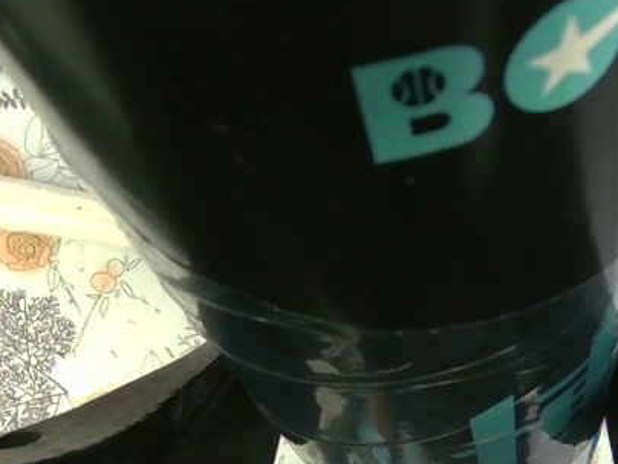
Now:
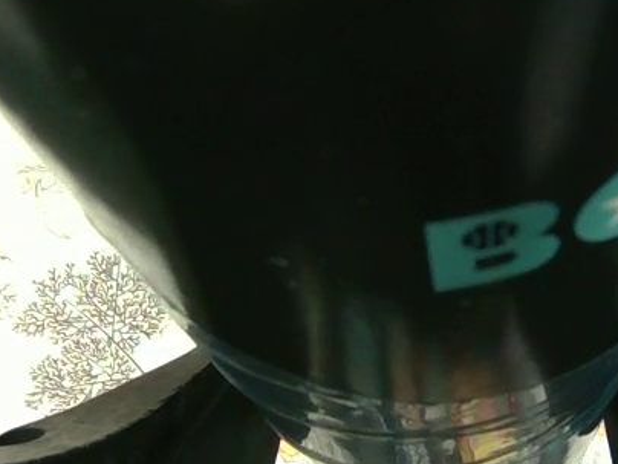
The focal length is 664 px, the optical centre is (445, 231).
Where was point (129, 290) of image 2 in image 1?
[37, 318]
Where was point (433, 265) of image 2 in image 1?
moved
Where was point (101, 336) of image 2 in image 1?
[18, 362]
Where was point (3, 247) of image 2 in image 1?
out of view
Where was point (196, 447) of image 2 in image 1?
on the gripper
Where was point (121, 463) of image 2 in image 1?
on the gripper
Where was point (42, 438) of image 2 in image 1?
on the gripper
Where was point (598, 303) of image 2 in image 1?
on the gripper
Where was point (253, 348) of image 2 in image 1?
on the gripper
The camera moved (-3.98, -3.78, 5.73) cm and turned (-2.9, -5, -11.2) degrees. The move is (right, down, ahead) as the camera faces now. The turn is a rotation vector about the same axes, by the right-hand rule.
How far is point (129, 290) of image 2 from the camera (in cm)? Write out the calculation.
In image 1: (37, 318)
Lens distortion: small
Corrected for the turn = (37, 318) rotated by (2.9, 5, 11.2) degrees = (108, 210)
Disparity in y = 210 - 290 = -80 px
Pixels from centre = 210 - 231 = -21 px
Depth = (focal length * move down - pixels from centre * move ahead) / disparity = (664 * (-3.78) - (-21) * 5.73) / (-80) = (-2509.92 - (-120.33)) / (-80) = -2389.59 / (-80) = 29.9 cm
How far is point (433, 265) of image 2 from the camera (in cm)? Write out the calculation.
In image 1: it moved, so can't triangulate
Depth ≈ 6.3 cm
